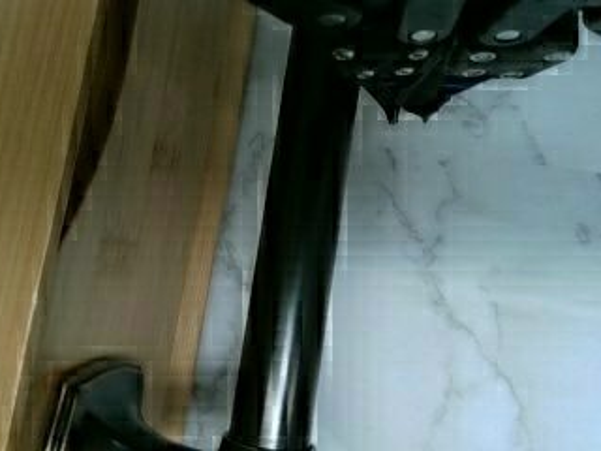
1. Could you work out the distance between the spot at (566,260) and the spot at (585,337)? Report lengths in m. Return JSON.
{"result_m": 0.028}
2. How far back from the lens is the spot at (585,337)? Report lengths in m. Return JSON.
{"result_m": 0.208}
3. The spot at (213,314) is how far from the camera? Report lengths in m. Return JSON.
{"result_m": 0.227}
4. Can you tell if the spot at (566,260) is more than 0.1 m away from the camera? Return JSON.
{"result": true}
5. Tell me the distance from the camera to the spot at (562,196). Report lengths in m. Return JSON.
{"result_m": 0.216}
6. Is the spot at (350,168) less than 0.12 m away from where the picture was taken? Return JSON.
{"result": false}
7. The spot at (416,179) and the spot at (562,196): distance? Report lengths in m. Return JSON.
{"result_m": 0.053}
